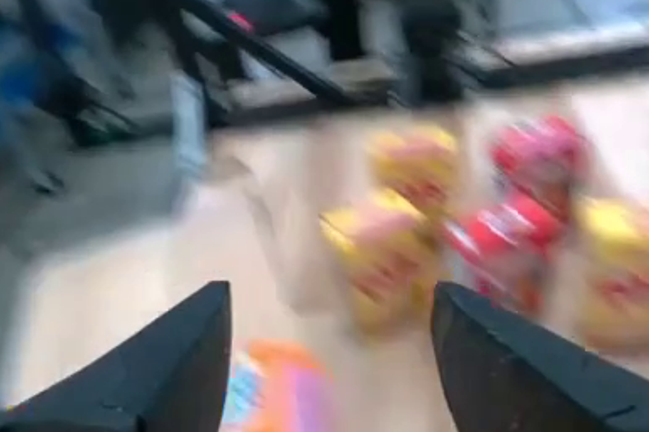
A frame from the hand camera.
Input: In which direction and by how much should the end effector translate sideways to align with the orange box at column 278, row 389?
Output: 13 millimetres left.
Input: In which direction and by how much should the end effector translate sideways to align with the yellow cereal box at column 648, row 241?
Output: 235 millimetres right.
Input: Which way in the onboard image, up or down, gets the tool pointing at the orange box at column 278, row 389?
Output: Down.
Input: Teleop check — nudging the hand 500 millimetres forward, would it still be short of the yellow cereal box at column 648, row 241? (yes/no)
Output: No.
Input: Tell me how much farther the gripper must advance to line up with the orange box at column 278, row 389.
Output: 119 millimetres.
